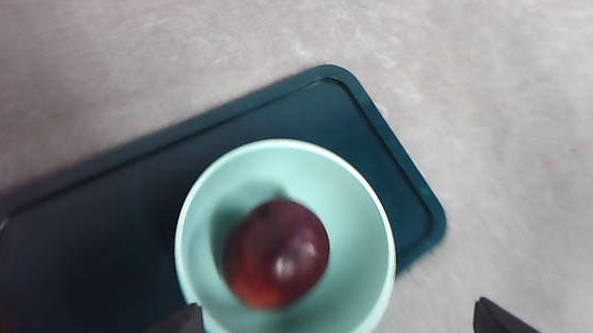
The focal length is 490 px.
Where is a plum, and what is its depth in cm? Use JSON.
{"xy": [277, 252], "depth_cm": 26.4}
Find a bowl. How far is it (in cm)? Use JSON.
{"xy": [354, 299], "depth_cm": 28.8}
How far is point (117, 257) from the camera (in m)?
0.283
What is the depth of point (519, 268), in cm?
39.0
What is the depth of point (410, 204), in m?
0.369
